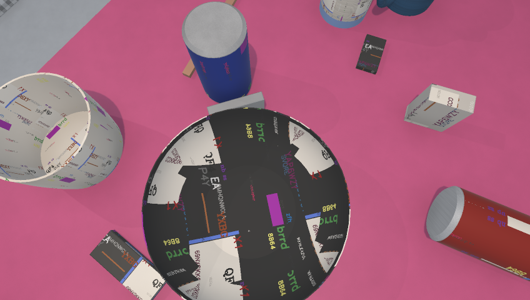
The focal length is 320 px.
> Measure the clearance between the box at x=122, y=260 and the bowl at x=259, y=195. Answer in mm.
Around 41 mm
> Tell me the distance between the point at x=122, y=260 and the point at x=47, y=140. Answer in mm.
Around 189 mm
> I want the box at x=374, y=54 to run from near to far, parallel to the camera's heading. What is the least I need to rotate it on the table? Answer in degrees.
Around 20 deg
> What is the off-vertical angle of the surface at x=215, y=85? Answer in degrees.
Around 0 deg
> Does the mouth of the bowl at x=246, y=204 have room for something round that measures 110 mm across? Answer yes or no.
Yes
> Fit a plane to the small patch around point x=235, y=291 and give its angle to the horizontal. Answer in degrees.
Around 53 deg
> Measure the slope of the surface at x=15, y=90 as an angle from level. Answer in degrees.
Around 89 deg
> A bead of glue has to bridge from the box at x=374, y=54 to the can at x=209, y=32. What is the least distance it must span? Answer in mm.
Around 145 mm
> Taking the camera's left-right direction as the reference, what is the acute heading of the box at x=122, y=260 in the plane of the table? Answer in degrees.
Around 37 deg
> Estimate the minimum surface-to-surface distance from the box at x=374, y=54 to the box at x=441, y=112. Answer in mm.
Around 61 mm
